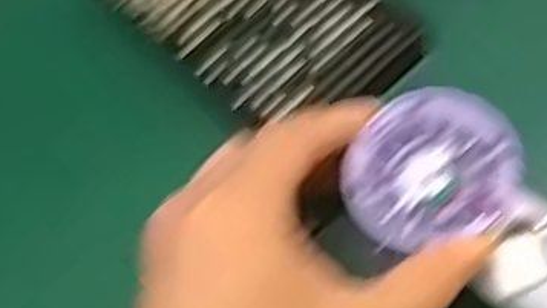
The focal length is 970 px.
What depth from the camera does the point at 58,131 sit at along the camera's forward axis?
22.81 inches

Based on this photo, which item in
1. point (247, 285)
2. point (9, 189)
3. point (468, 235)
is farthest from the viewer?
point (9, 189)

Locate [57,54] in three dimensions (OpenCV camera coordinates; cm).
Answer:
(-12.2, -5.7, 58.3)

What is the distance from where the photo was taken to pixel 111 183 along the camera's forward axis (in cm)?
58.9

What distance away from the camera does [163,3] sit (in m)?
0.46

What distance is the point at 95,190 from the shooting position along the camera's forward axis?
1.918 feet

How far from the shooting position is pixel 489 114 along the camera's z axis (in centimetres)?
37.3

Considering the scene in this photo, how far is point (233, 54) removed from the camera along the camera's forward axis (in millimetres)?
447

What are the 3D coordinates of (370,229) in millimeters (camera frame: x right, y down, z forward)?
(36, 28, 364)

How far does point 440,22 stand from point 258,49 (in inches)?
4.94

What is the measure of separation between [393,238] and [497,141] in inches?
2.25

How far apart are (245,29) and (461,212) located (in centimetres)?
14.3

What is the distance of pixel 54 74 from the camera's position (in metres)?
0.58

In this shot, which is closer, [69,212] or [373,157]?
[373,157]

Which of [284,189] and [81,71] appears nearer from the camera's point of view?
[284,189]

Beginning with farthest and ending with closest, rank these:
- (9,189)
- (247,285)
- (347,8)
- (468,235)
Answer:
(9,189) → (347,8) → (468,235) → (247,285)

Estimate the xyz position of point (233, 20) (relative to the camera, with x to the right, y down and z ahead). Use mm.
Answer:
(-17, -61, 453)

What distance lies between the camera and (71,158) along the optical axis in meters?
0.58

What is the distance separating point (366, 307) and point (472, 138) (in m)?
0.09

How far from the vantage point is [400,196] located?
14.66 inches

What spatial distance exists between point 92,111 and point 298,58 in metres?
0.19

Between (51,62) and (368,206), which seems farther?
(51,62)

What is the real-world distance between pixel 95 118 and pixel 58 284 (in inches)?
3.89
